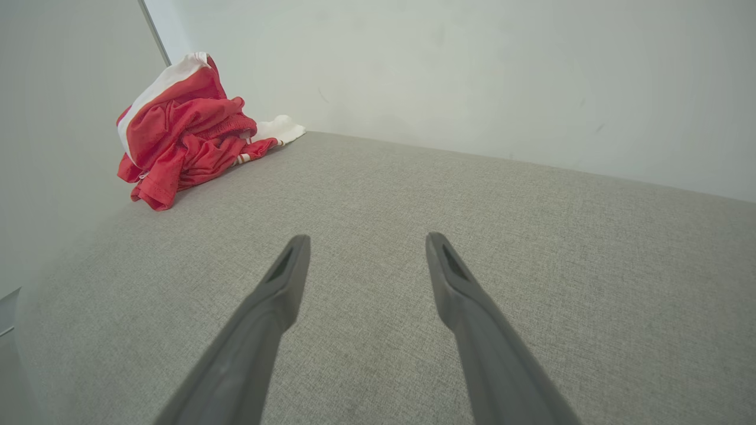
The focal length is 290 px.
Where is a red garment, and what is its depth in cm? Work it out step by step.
Pixel: (182, 128)
Endpoints: (142, 93), (211, 178)
Size in the image = √((211 − 142)² + (178 − 93)²) = 109 px
True size ≈ 14.1 cm
Depth = focal length × true size ÷ size in the image = 290 × 14.1 ÷ 109 = 37.5 cm
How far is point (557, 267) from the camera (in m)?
0.207
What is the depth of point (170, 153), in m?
0.378
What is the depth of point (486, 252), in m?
0.226
